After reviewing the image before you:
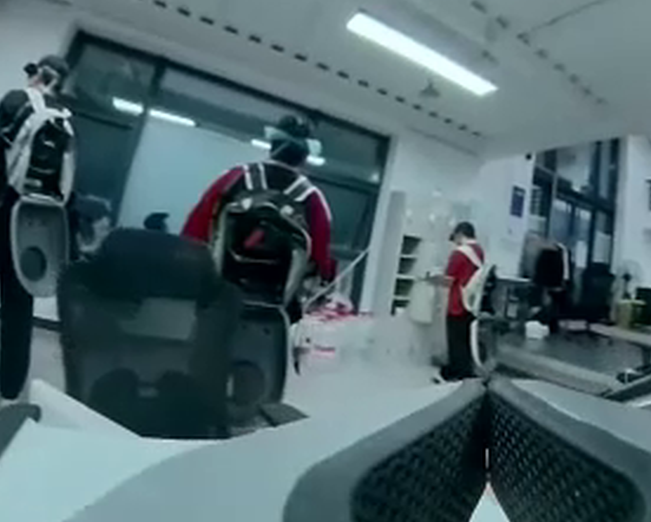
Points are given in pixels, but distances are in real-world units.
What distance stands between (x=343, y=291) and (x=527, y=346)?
222.7 centimetres

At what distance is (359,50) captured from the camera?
9.871ft

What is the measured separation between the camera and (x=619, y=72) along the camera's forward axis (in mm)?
1941

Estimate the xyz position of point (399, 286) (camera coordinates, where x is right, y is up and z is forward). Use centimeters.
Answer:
(76.4, -28.6, 379.1)

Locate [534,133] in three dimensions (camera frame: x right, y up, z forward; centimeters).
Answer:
(232.1, 147.0, 342.6)

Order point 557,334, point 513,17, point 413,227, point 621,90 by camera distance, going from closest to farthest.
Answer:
point 513,17 → point 621,90 → point 413,227 → point 557,334

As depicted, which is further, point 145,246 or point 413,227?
point 413,227

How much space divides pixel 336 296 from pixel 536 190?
3466mm

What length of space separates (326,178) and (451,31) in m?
2.178

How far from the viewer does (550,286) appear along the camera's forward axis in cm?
477.1

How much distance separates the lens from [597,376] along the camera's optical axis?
2498 mm

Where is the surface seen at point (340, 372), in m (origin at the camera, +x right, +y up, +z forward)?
(0.107, -1.010, 3.357)

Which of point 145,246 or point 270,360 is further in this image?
point 270,360

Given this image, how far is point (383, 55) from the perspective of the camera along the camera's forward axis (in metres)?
2.982

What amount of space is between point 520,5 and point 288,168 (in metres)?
1.884

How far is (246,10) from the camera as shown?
280.3 centimetres

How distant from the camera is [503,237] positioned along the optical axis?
15.151 feet

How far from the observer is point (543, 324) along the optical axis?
14.140ft

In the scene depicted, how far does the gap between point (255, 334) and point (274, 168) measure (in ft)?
2.129

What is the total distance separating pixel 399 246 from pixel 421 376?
1297 millimetres

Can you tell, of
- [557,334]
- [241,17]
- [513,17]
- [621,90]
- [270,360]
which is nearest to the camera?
[270,360]

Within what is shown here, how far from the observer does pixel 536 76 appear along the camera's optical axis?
216.9 centimetres
